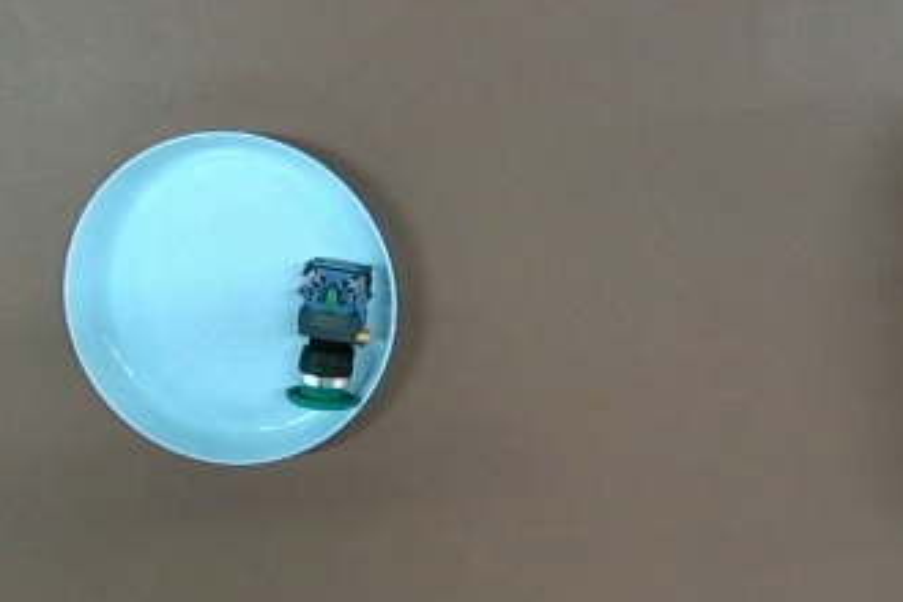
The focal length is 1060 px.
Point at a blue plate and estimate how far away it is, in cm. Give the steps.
Pixel: (160, 332)
Edge pixels: (109, 177), (351, 419)
Span in the image = √((351 - 109)² + (419 - 177)²) = 342 px
Actual span ≈ 18.5 cm
Distance from the camera = focal length · actual span / span in the image = 1060 · 18.5 / 342 = 57.3 cm
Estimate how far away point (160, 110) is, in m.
0.583
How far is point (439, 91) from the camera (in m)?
0.572
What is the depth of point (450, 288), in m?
0.588
